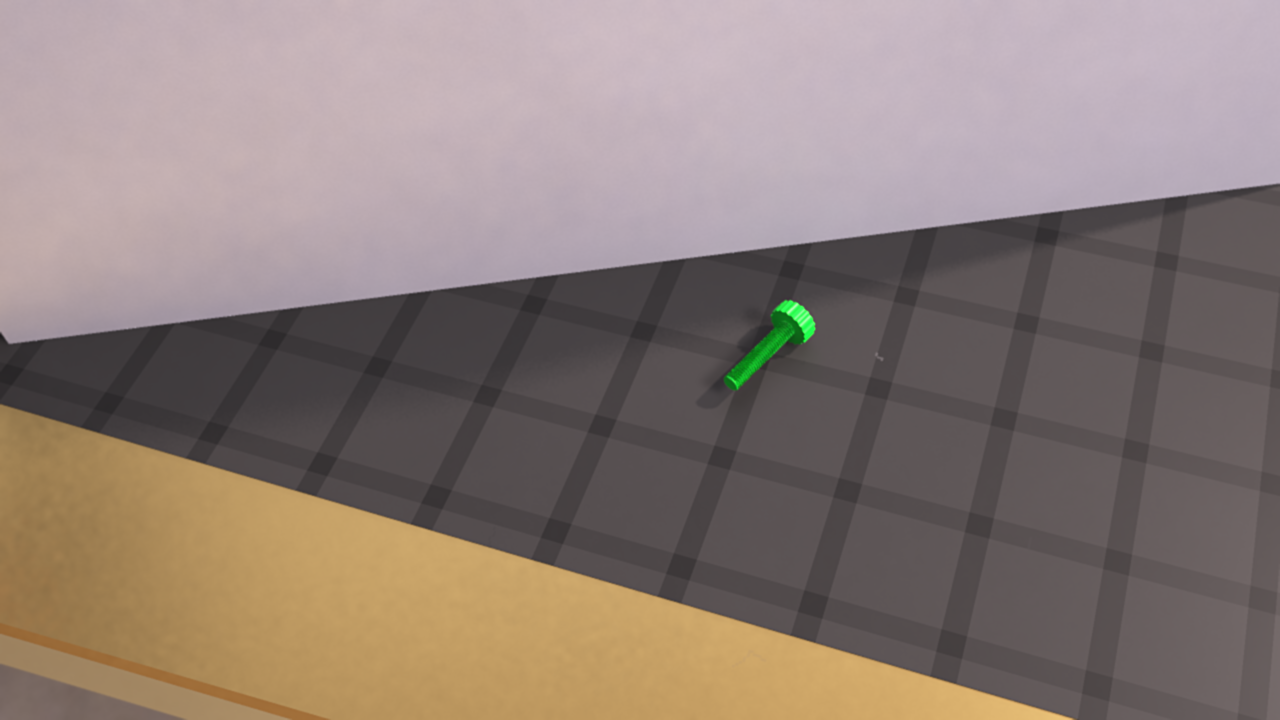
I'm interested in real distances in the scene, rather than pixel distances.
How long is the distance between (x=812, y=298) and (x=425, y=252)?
0.110m

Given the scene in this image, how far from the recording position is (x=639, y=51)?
1.085 feet

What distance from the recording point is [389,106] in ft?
1.100

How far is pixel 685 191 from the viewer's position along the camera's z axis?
14.62 inches

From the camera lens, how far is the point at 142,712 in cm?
117.5

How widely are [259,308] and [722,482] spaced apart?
0.476ft

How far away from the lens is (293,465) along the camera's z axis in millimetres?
358

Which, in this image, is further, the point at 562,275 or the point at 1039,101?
the point at 562,275

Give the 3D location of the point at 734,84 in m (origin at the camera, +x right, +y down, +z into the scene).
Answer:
(0.024, -0.070, 0.343)

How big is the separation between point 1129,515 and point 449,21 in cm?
20.4

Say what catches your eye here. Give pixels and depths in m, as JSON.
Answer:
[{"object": "bolt", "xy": [785, 329], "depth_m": 0.365}]

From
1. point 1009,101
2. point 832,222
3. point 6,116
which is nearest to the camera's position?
point 6,116

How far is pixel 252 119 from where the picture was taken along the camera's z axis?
0.333 meters

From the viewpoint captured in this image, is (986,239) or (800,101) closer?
(800,101)

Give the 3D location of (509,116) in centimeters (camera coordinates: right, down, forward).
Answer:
(-3.3, -6.2, 34.2)

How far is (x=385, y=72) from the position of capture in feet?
1.072

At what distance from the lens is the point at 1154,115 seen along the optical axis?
1.211 feet

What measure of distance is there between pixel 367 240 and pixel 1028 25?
18.3cm
